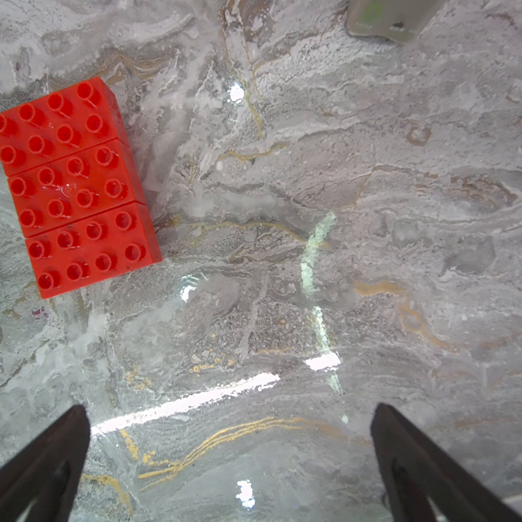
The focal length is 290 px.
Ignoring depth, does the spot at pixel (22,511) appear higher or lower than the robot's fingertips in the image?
Lower.
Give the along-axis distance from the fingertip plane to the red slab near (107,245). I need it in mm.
78
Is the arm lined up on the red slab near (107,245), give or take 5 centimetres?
No.
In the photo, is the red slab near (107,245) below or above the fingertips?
Above.
